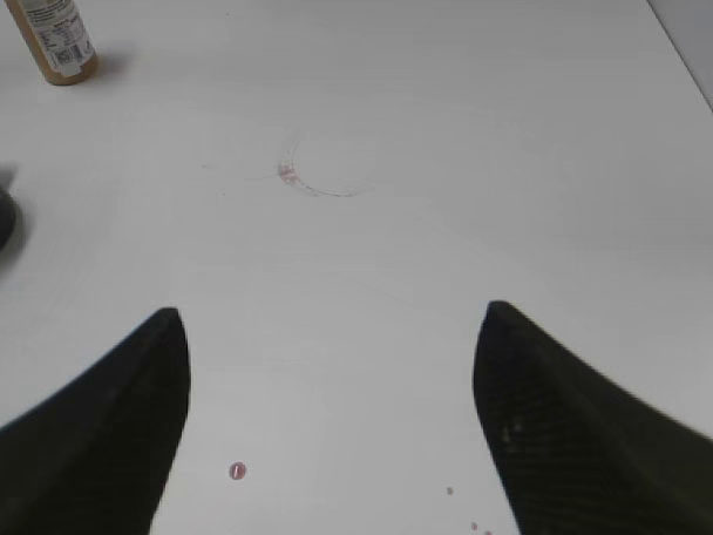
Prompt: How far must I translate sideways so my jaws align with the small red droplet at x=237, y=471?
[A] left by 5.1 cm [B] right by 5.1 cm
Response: A

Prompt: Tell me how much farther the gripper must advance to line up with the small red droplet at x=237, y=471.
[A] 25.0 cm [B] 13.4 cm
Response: B

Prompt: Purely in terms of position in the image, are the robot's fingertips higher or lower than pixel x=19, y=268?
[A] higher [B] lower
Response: B

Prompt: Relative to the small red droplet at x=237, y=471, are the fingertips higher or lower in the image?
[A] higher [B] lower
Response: A

